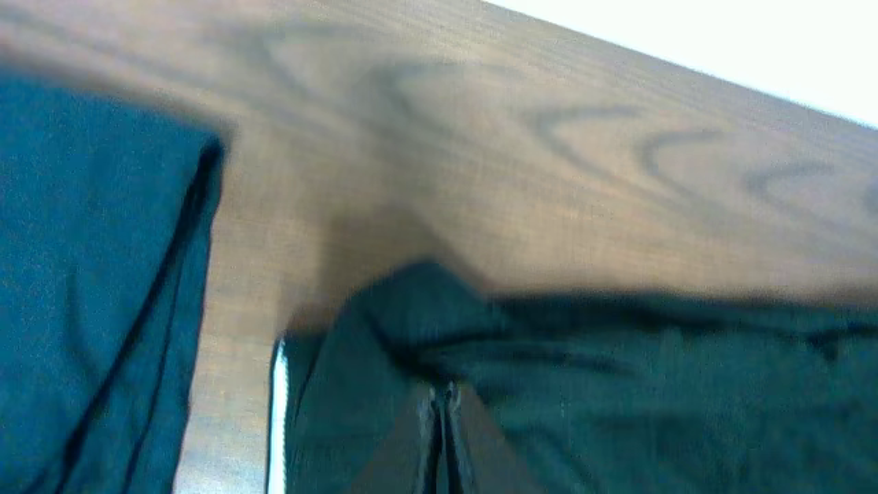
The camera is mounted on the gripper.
Which way should you move, and how far in each direction, so you point directly at the navy garment at [111, 169]?
1) 15.3 cm right / 1.5 cm up
2) 15.3 cm left / 1.5 cm up
2

Quick one: is the black garment at [656, 393] leftward of the tool tip?
1) Yes
2) No
2

What is the remaining forward travel for the fingers to reach the black garment at [656, 393]?
1) 38.1 cm
2) 14.6 cm
3) 9.0 cm
4) 23.6 cm
2

Would the hand remain short of the navy garment at [111, 169] following a 7.5 cm forward move along its axis?
1) Yes
2) No
1

